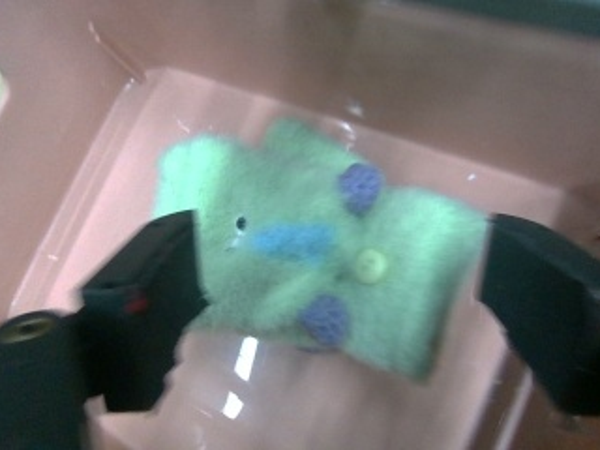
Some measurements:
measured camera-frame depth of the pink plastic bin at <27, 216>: 8 in
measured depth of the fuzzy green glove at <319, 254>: 4 in
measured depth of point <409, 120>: 6 in
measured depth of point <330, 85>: 6 in
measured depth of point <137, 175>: 8 in
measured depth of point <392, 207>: 5 in
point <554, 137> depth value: 5 in
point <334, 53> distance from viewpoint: 6 in
